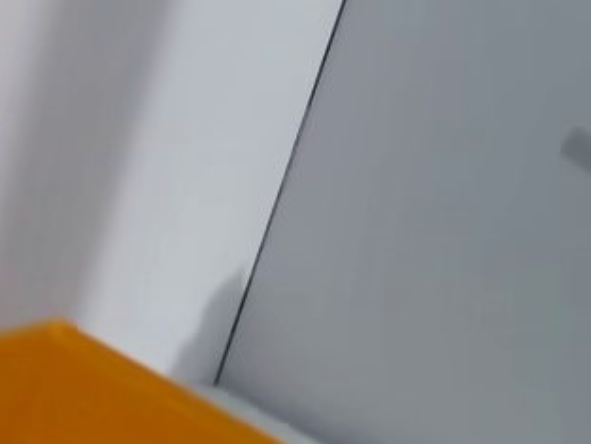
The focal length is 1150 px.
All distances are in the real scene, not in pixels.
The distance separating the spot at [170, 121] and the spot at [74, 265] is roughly 11 centimeters.
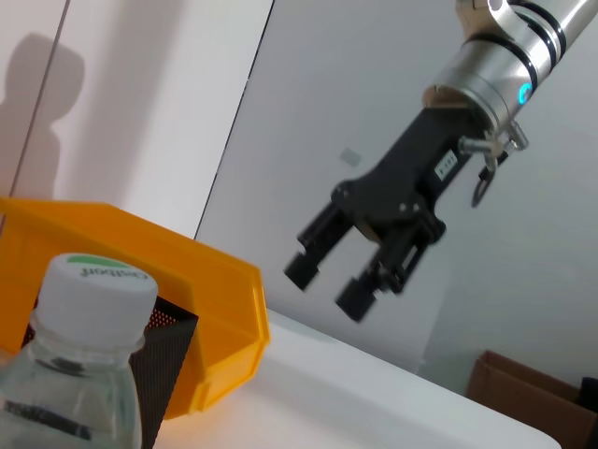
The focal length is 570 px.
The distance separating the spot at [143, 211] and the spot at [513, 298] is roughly 229 centimeters.
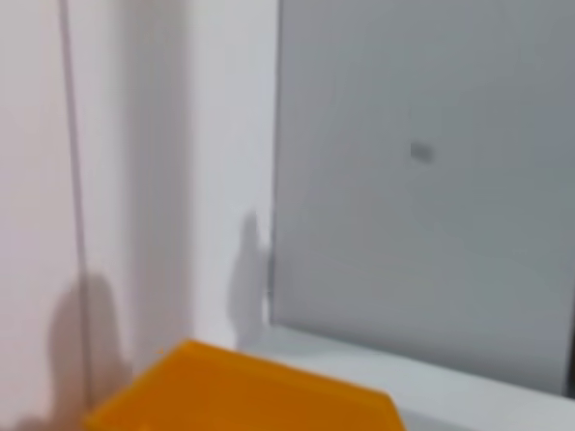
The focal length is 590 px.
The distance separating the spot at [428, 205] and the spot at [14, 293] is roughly 53 centimeters.
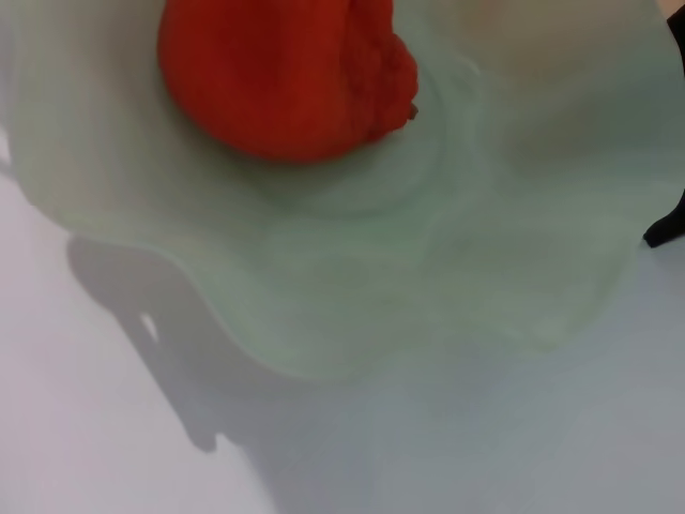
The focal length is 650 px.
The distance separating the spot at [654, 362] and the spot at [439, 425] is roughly 9 centimeters.
